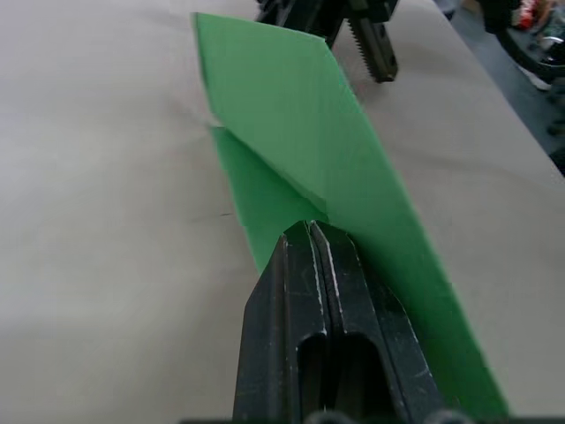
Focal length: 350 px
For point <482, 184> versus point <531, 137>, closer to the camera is point <482, 184>.
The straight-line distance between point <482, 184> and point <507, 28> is 7.4 centimetres.
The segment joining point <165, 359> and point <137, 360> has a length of 0.8 centimetres.
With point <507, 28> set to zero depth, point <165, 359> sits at -6.5 centimetres.
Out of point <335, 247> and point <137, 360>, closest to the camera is point <335, 247>.
